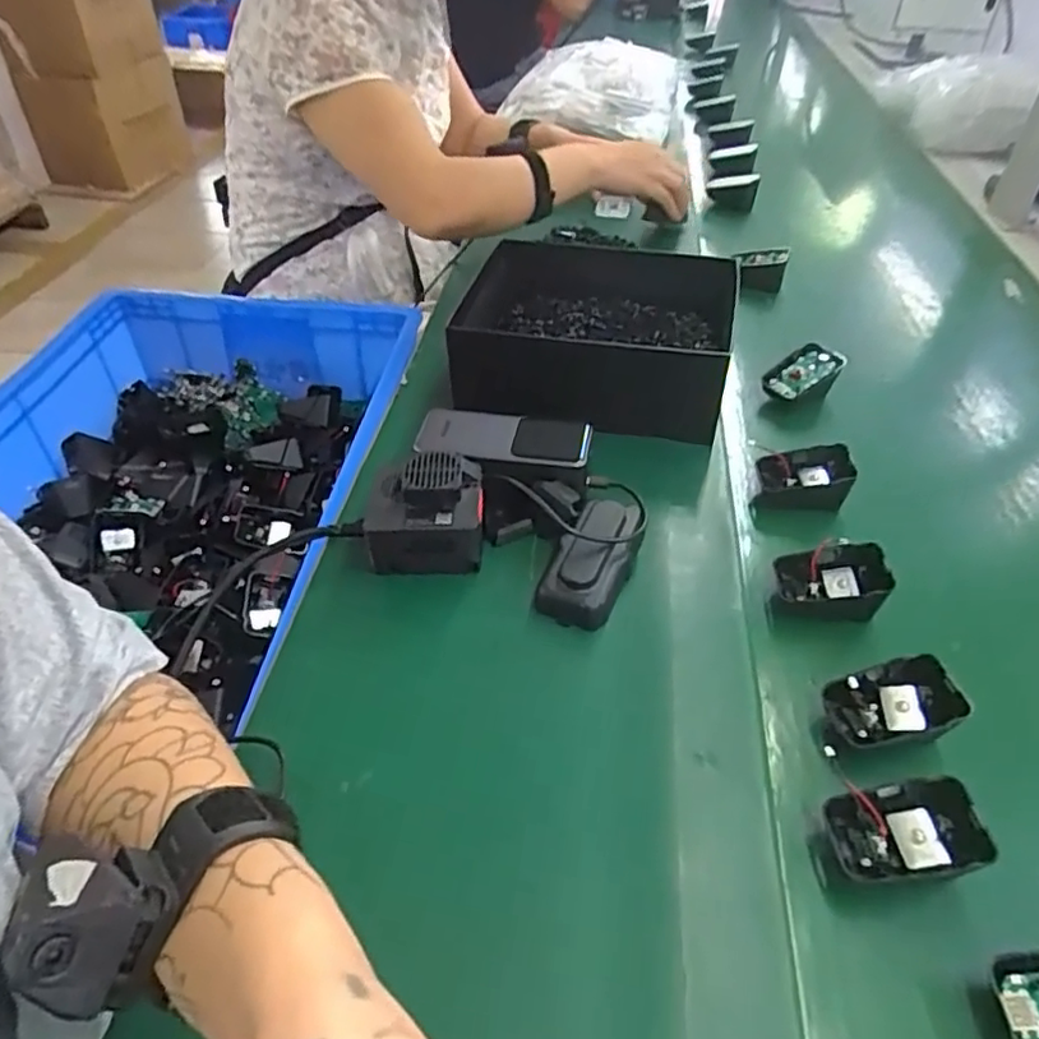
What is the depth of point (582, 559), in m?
0.478
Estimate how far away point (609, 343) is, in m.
0.623
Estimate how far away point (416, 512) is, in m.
0.480
